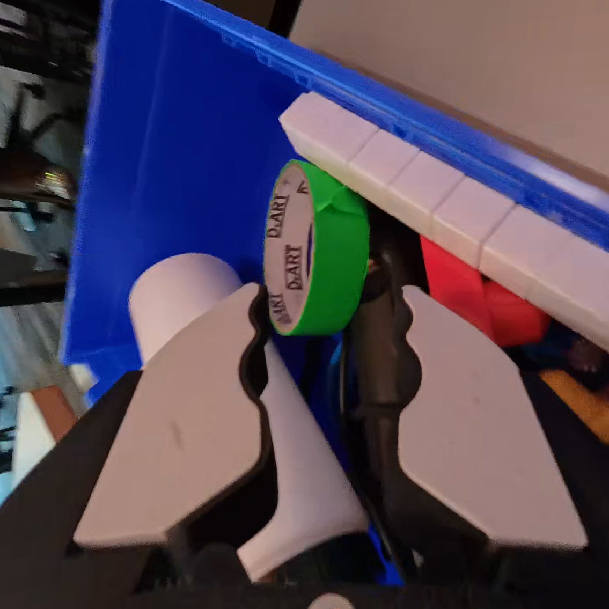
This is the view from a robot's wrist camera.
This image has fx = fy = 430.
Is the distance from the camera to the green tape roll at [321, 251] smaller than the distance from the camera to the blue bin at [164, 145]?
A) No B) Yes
B
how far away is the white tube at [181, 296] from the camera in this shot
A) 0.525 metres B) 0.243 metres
B
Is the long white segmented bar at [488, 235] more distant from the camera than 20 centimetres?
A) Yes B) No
B
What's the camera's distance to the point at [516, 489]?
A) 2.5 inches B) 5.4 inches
A
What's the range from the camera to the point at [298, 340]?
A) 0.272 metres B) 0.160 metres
A
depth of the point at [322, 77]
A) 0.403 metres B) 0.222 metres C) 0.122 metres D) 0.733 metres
C
